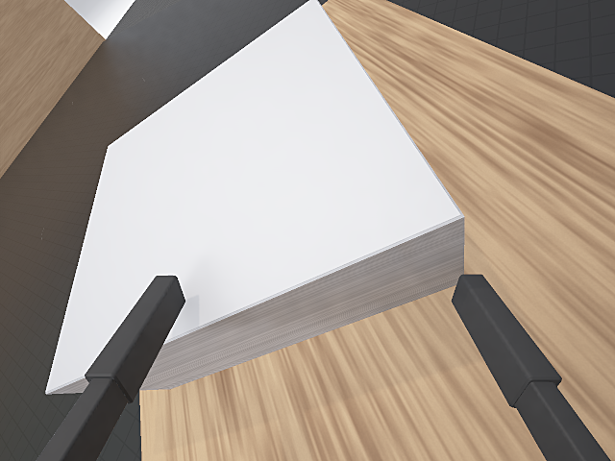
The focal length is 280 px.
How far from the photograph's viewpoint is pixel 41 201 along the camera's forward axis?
47.7cm

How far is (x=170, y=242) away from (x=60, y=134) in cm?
68.4

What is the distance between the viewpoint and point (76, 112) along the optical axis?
0.618 metres

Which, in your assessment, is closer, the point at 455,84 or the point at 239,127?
the point at 239,127

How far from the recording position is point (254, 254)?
114 mm

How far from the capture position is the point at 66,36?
0.750 metres

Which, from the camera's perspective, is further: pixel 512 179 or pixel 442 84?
pixel 442 84

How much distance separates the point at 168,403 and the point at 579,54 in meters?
0.341

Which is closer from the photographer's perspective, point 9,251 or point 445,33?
point 445,33

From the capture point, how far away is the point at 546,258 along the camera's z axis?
0.432 ft

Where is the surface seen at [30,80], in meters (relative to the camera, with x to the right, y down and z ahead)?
(-0.690, -0.375, 0.700)

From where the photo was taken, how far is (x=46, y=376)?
0.266 meters

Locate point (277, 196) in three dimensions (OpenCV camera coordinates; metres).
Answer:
(-0.013, -0.015, 0.122)

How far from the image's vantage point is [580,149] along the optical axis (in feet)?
0.475

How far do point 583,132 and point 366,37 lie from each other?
196 millimetres

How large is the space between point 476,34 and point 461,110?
0.247ft

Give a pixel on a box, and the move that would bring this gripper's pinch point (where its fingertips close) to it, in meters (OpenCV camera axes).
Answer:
(260,211), offset (-0.024, -0.032, 0.009)

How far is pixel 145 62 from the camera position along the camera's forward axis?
546 mm
